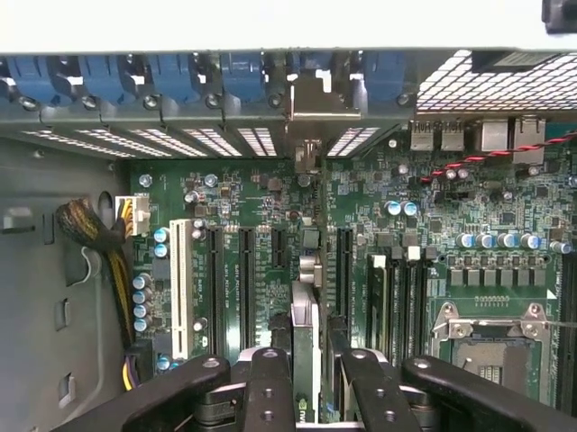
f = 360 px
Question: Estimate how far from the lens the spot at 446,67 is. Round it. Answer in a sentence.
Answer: I'd say 12 centimetres.

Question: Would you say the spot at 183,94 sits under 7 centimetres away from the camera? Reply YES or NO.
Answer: NO

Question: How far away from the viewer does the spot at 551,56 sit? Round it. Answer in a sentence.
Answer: The depth is 8 centimetres.

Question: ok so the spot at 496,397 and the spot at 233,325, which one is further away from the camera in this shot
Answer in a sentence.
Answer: The spot at 233,325 is farther.

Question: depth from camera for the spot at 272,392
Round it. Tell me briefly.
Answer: Estimated at 8 centimetres.

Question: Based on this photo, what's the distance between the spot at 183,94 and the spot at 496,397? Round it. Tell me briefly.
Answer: 12 centimetres

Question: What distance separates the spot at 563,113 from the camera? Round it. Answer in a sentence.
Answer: Its depth is about 18 centimetres.

